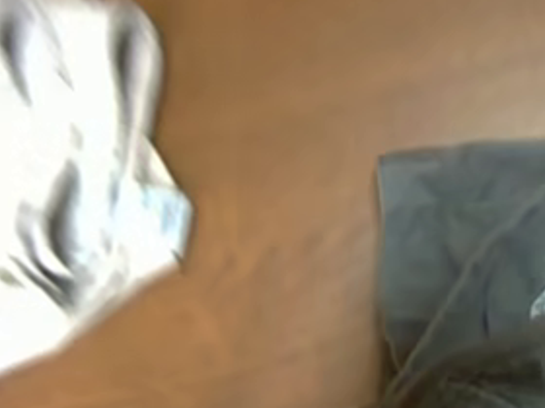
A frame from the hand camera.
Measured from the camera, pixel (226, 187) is 0.457 m away.
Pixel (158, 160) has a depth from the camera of 0.461 m.
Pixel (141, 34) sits 0.452 m from the camera.
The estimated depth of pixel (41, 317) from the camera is 0.439 m.
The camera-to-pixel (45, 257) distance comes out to 0.423 m.
